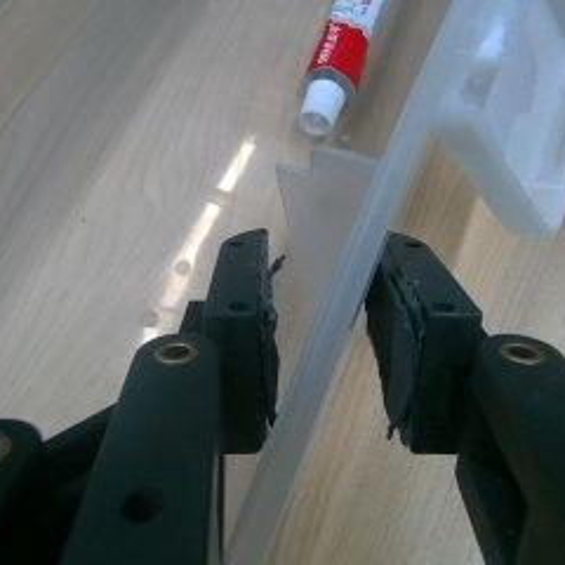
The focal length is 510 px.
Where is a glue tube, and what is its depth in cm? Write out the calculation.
Location: (335, 71)
Endpoints: (311, 56), (361, 71)
Span in the image = √((361 - 311)² + (71 - 56)²) = 52 px
Physical span ≈ 2.0 cm
Depth = focal length · physical span / span in the image = 510 · 2.0 / 52 = 19.6 cm
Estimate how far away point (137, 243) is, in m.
0.195
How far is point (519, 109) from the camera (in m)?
0.128
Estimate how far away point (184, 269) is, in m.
0.189
